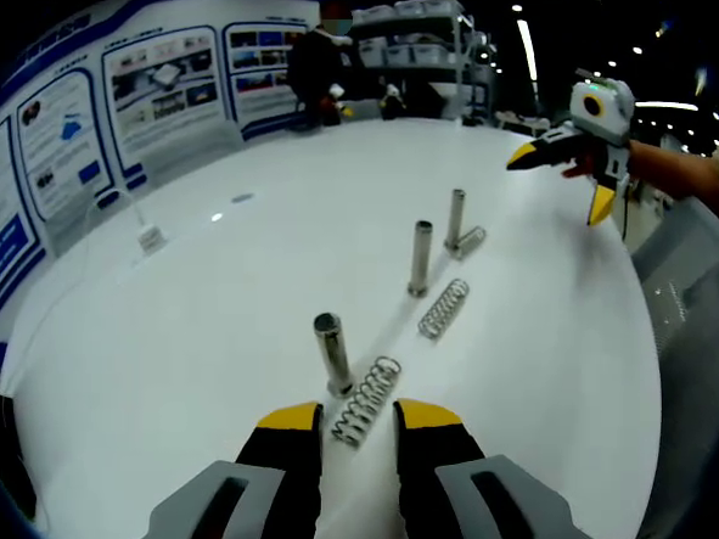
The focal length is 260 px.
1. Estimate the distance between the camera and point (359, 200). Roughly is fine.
By my estimate, point (359, 200) is 341 mm from the camera.
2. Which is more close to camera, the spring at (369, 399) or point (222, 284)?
Of the spring at (369, 399) and point (222, 284), the shallower in depth is the spring at (369, 399).
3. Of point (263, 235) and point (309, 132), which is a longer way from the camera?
As for point (263, 235) and point (309, 132), the farther away is point (309, 132).
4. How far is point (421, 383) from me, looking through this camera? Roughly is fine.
The estimated depth of point (421, 383) from the camera is 135 mm.
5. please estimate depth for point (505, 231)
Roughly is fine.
Seen from the camera, point (505, 231) lies at a depth of 263 mm.
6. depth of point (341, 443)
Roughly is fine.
In camera coordinates, point (341, 443) has a depth of 110 mm.
